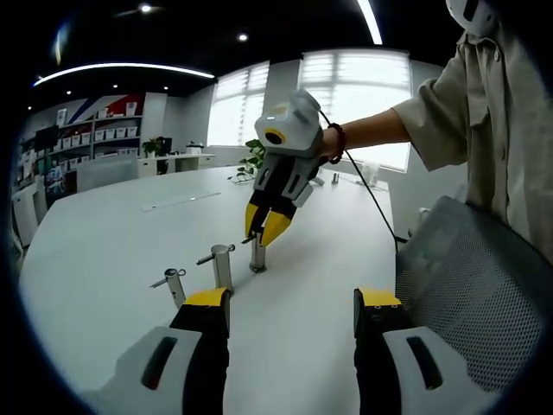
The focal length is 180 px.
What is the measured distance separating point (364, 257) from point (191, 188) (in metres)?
0.666

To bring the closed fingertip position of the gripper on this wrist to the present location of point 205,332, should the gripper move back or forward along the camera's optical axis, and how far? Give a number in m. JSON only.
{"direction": "back", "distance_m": 0.057}

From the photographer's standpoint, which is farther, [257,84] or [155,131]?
[155,131]

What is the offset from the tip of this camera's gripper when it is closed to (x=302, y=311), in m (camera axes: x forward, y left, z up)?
(0.074, -0.012, -0.058)

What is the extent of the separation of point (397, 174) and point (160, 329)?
8.163ft

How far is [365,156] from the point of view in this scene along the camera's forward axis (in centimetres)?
222.9

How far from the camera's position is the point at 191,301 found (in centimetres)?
8.0

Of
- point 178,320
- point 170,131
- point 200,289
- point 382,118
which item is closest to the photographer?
point 178,320

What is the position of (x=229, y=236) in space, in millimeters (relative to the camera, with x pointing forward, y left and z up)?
(342, 116, -49)

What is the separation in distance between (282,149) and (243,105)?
3.691 metres

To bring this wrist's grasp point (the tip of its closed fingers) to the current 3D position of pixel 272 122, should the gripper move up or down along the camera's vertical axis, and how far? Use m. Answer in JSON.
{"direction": "up", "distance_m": 0.160}

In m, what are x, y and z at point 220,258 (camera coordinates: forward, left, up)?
(0.178, 0.071, -0.049)

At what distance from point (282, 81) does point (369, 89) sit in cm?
145.7

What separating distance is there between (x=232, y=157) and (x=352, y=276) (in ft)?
12.105

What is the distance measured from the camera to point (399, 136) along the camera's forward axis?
0.817ft

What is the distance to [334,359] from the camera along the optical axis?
0.128 meters

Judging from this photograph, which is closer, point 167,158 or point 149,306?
point 149,306

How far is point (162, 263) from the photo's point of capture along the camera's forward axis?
226 millimetres

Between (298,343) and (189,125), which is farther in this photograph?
(189,125)

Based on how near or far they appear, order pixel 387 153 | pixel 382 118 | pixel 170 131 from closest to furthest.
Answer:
pixel 382 118 < pixel 387 153 < pixel 170 131

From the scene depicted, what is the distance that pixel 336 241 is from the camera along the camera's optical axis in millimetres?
369

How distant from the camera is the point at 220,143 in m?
3.696

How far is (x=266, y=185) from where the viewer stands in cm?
24.9

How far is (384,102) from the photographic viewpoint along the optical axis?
188.0 cm

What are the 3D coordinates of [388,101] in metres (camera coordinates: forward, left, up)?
(1.851, -1.318, 1.454)

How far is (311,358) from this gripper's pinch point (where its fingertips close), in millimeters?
83

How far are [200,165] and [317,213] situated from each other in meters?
3.163
